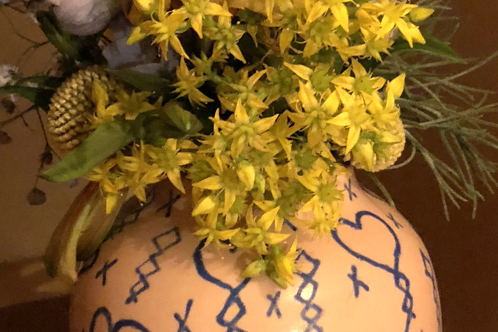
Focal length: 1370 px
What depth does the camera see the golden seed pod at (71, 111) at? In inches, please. 15.1 in
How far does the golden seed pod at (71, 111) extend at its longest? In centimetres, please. 2.4 cm
